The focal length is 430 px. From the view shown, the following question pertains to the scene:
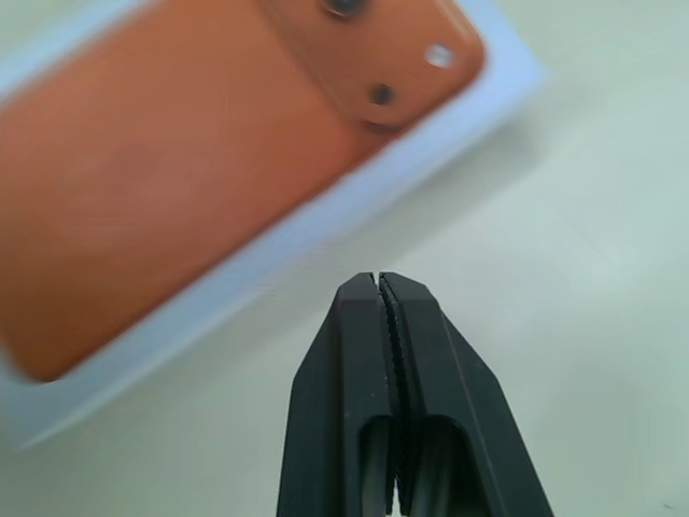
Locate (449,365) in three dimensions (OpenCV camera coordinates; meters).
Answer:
(0.017, 0.017, 0.066)

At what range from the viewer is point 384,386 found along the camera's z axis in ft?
0.205

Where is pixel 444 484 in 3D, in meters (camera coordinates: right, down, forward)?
(0.015, 0.033, 0.062)

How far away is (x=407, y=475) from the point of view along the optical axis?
0.211 feet

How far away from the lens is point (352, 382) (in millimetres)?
63

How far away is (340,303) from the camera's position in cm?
7.8

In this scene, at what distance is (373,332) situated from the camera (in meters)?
0.071

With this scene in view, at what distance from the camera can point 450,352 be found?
0.222 feet

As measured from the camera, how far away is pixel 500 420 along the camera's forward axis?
2.39 inches

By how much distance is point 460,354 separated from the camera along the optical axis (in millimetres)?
68

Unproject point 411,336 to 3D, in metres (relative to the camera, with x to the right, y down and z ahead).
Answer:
(0.012, 0.013, 0.070)

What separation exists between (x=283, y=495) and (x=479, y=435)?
27 mm

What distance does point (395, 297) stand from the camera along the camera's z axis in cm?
8.0

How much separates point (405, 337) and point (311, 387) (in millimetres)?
17
